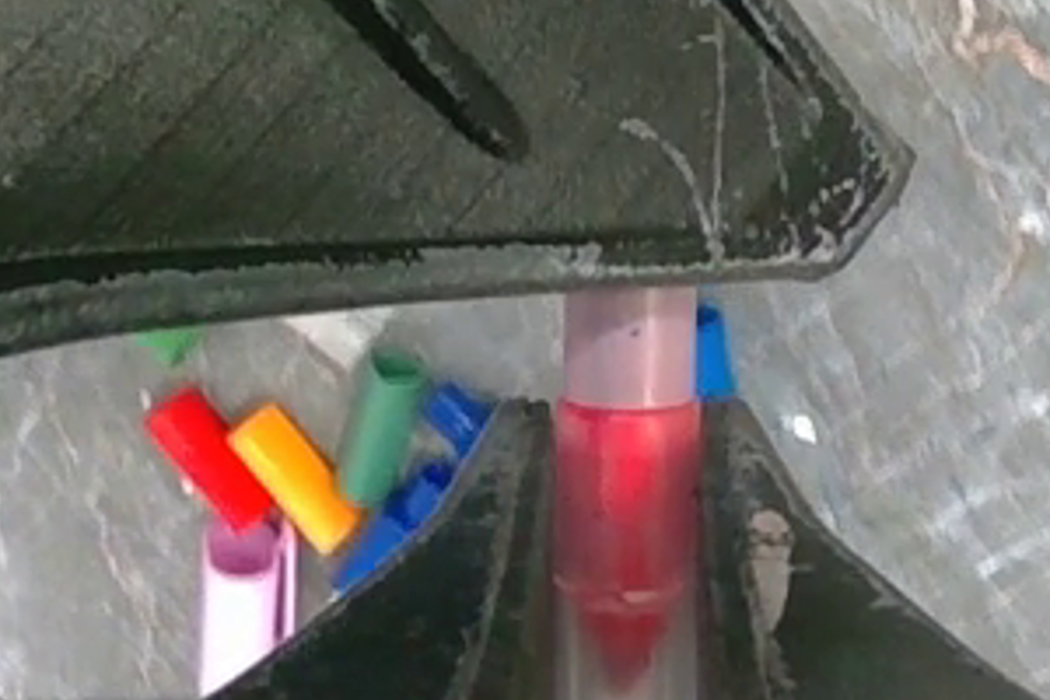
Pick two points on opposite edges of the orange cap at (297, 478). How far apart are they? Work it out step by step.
True span ≈ 3.1 cm
Endpoints: (250, 418), (345, 539)
Span in the image = √((345 - 250)² + (539 - 418)²) = 154 px
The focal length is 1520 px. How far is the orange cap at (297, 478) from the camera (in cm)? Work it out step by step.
Depth = focal length · true span / span in the image = 1520 · 3.1 / 154 = 30.6 cm
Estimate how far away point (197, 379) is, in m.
0.31
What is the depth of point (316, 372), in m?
0.30
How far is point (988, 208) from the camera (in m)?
0.27
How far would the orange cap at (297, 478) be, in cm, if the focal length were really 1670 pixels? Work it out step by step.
Depth = focal length · true span / span in the image = 1670 · 3.1 / 154 = 33.6 cm
